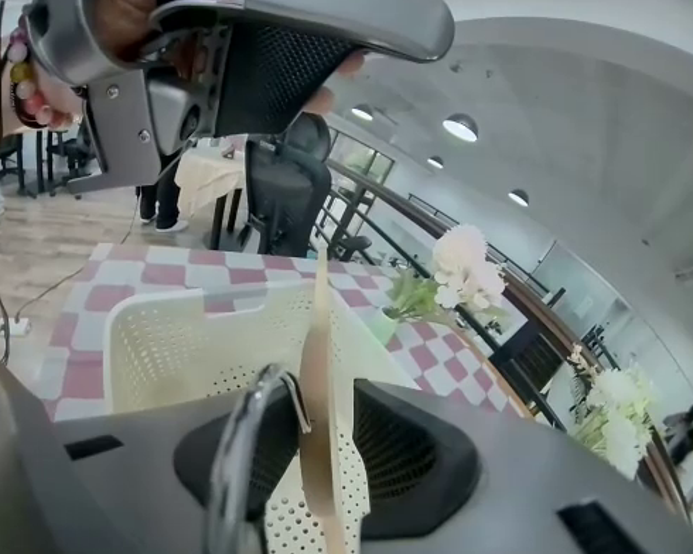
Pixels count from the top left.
- Which one is closer up, the cream perforated container at (180, 341) or the checkered table at (144, 276)?
- The cream perforated container is nearer the lens.
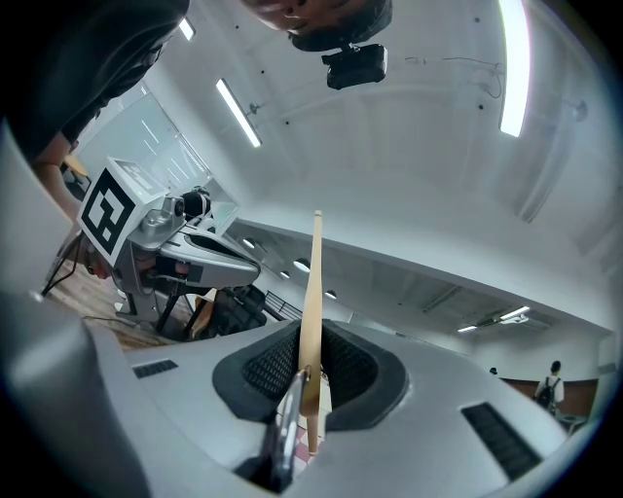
- Which one is closer up, point (200, 266) or point (211, 167)?
- Point (200, 266) is nearer the lens.
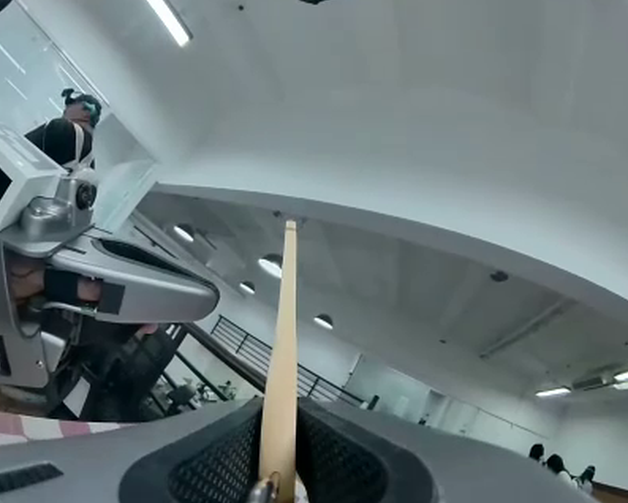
- Which one is closer up, point (87, 388) or point (263, 219)?
- Point (87, 388) is nearer the lens.
